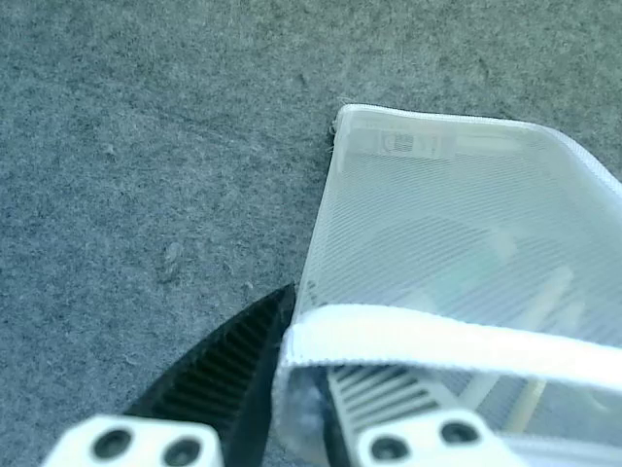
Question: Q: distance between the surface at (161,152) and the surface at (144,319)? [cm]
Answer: 10.5 cm

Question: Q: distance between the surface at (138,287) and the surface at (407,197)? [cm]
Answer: 17.4 cm

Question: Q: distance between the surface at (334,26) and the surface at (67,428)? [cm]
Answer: 30.2 cm

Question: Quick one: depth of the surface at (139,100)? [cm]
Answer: 27.4 cm

